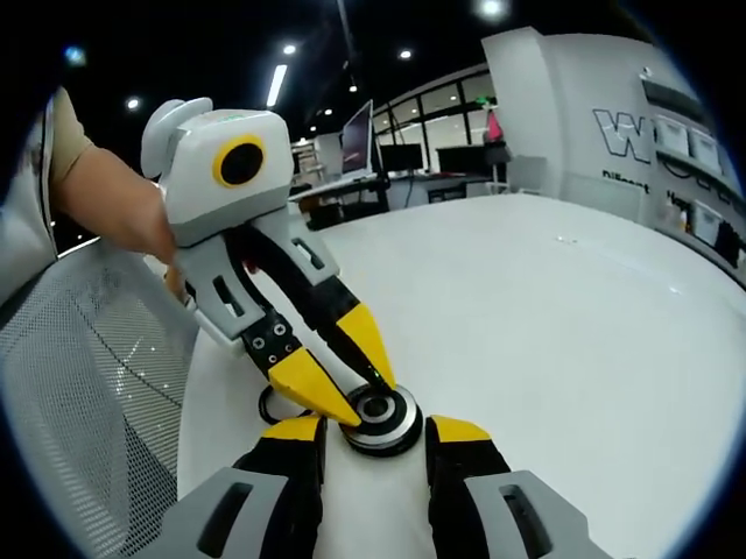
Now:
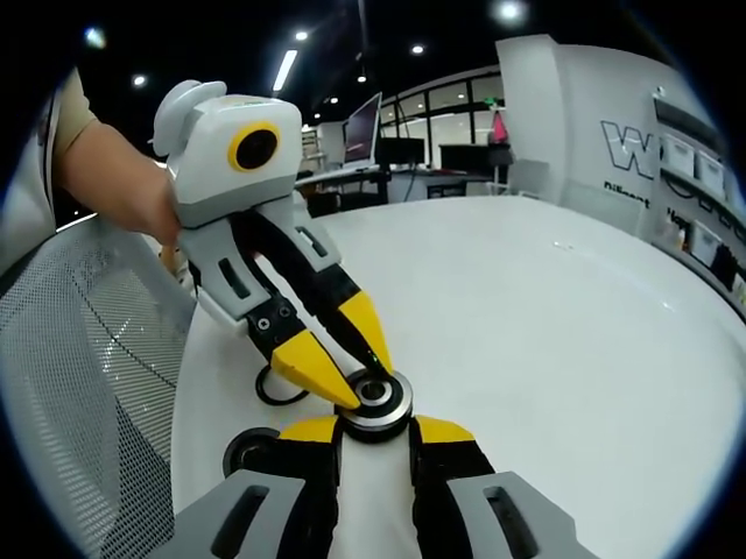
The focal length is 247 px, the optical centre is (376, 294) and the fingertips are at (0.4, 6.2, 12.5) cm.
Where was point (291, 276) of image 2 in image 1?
[290, 291]
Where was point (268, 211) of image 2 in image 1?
[264, 225]
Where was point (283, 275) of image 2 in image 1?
[283, 290]
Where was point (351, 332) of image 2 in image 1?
[350, 347]
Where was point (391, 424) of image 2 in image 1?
[396, 440]
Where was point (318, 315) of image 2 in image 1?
[319, 329]
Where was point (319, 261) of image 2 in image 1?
[316, 274]
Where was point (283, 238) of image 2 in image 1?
[280, 252]
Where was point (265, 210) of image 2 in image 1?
[260, 224]
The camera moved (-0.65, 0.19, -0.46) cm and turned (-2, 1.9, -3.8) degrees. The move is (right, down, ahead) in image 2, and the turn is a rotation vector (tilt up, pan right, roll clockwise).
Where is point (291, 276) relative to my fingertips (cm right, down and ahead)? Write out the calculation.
In image 1: (290, 291)
Lens distortion: too large to triangulate
Depth ≈ 14.3 cm
Right of the camera ≈ -5.1 cm
Down from the camera ≈ -1.1 cm
Offset = (right, down, depth) - fingertips = (-5.1, -1.1, 14.3) - (0.4, 6.2, 12.5) = (-5.5, -7.3, 1.8) cm
Would the fingertips close on that exact spot? no
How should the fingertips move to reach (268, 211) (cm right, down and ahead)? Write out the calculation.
In image 1: (264, 225)
Lens distortion: too large to triangulate
Depth ≈ 13.4 cm
Right of the camera ≈ -6.6 cm
Down from the camera ≈ -5.0 cm
Offset = (right, down, depth) - fingertips = (-6.6, -5.0, 13.4) - (0.4, 6.2, 12.5) = (-7.0, -11.2, 0.9) cm
Would the fingertips close on that exact spot? no
